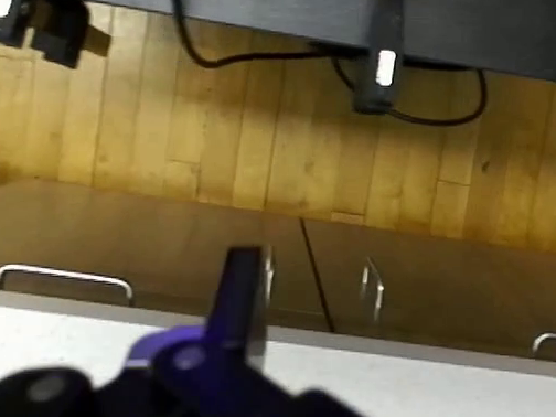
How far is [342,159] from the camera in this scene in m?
1.354

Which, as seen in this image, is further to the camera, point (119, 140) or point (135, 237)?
point (119, 140)

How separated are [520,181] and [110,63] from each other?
2.339ft

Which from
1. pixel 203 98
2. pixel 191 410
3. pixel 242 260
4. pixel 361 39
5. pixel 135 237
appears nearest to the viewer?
pixel 191 410

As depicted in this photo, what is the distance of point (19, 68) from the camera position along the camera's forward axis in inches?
51.91

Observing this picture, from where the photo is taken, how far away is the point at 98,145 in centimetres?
133.7

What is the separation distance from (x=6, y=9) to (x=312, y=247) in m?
0.533

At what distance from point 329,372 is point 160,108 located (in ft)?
2.873

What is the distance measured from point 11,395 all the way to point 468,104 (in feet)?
4.290

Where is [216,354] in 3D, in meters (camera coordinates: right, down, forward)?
(-0.009, 0.021, 0.118)

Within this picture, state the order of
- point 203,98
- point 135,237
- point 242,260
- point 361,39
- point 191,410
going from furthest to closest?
point 203,98
point 135,237
point 361,39
point 242,260
point 191,410

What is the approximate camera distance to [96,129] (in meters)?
1.334

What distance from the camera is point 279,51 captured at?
1.334m

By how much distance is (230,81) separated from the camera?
1.331 m

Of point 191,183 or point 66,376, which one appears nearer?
point 66,376

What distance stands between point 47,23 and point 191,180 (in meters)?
0.815

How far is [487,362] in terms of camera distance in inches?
21.36

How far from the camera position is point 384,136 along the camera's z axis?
1.352 metres

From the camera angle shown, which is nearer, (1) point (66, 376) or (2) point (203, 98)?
(1) point (66, 376)

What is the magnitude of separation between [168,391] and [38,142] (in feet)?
4.208

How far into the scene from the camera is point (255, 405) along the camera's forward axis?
0.101 meters

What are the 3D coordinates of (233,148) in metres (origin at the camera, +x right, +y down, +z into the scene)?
(-0.073, -0.100, 1.346)

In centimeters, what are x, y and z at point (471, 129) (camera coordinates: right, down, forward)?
(33.0, -13.4, 135.6)
